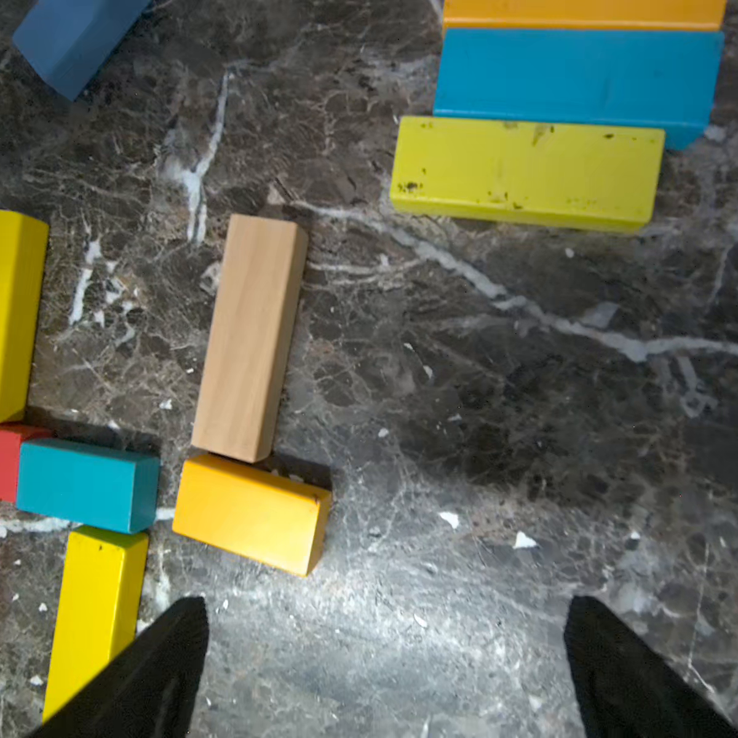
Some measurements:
Tell me the actual length of the yellow block at [488, 170]. I need it in inches. Answer in JSON.
Answer: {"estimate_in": 3.5}
How far back from the lens is the yellow block at [488, 170]? I need it in inches. Answer in JSON.
Answer: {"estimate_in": 5.8}
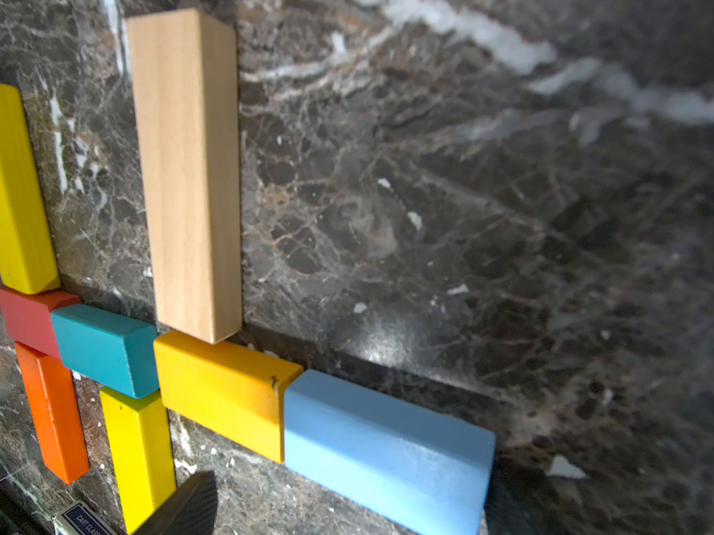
Tell me the actual length of the light blue block at [404, 459]. I need it in inches. Answer in JSON.
Answer: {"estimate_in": 2.3}
How far back from the lens is the light blue block at [404, 459]? I need it in inches. Answer in JSON.
Answer: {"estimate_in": 3.6}
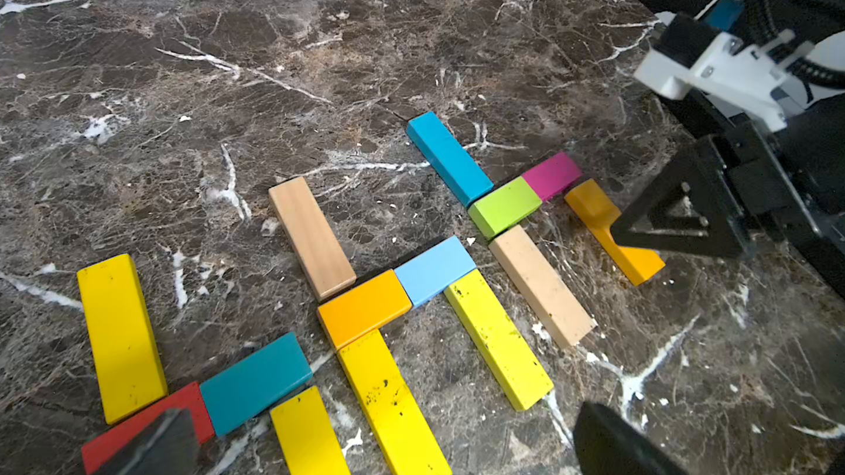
How far back from the lens is the yellow block at [125, 354]? I need it in inches. Answer in JSON.
Answer: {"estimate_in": 9.1}
